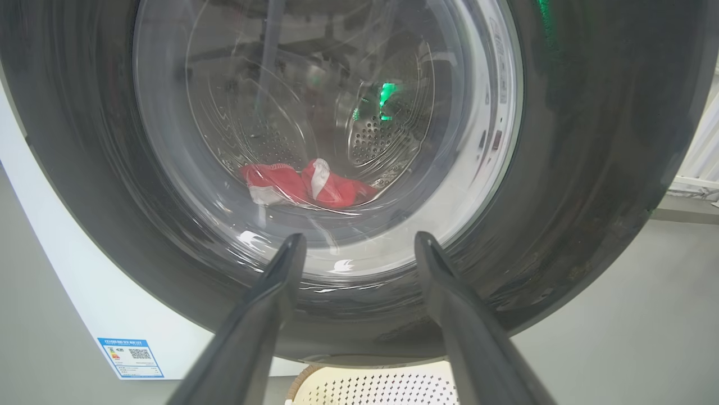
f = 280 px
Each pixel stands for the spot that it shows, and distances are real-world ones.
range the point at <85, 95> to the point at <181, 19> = 4 inches
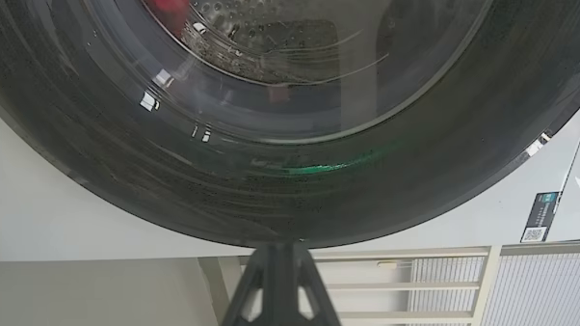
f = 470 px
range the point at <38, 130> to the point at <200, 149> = 5 inches
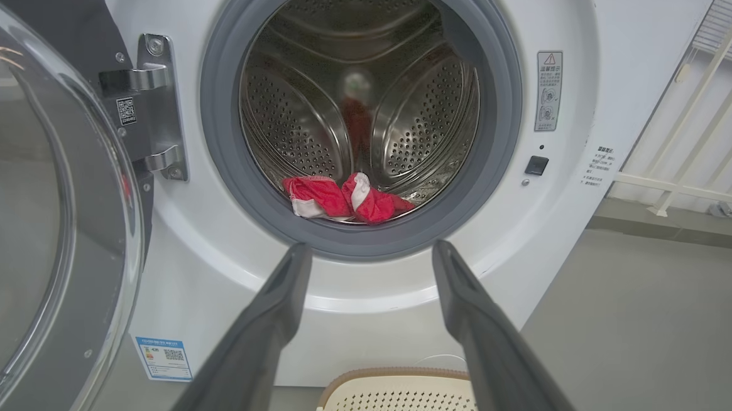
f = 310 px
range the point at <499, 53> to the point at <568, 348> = 29 inches
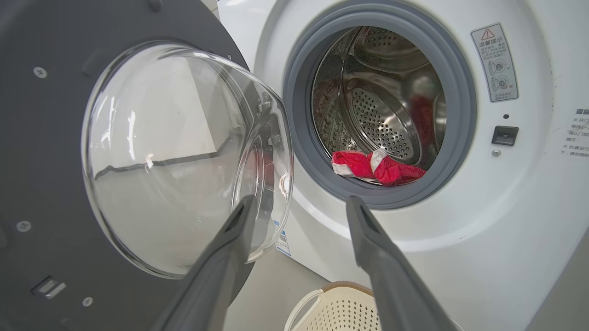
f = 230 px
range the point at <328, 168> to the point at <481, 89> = 12 inches
